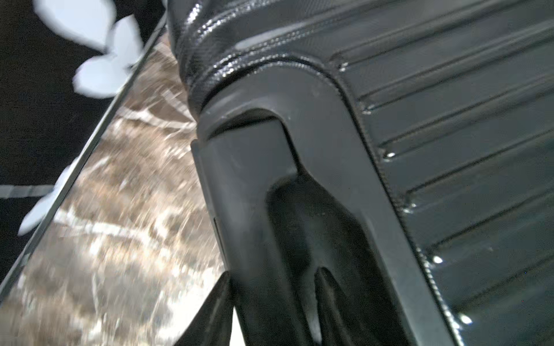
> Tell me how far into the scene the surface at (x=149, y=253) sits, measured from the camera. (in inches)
10.4 inches
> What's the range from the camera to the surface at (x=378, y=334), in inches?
3.4 inches
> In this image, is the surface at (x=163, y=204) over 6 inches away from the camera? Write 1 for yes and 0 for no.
1
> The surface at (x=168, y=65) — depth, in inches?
12.6 inches
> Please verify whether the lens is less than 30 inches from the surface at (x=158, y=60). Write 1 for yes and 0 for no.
1
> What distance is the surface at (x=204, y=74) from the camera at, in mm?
87 millimeters
